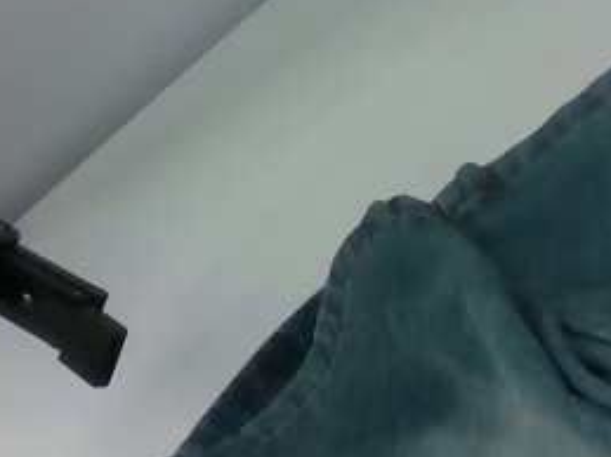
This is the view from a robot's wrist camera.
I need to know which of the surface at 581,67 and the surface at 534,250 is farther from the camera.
The farther one is the surface at 581,67.

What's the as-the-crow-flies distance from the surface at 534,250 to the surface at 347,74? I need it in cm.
Somewhere around 25.2cm.

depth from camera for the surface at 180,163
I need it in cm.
It's 78.6cm away.

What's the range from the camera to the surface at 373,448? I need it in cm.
49.0cm or so.

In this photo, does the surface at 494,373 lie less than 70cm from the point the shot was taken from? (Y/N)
Y.

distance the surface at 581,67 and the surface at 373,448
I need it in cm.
They're about 19.9cm apart.

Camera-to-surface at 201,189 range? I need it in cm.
About 74.5cm from the camera.

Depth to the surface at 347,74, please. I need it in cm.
About 74.1cm.

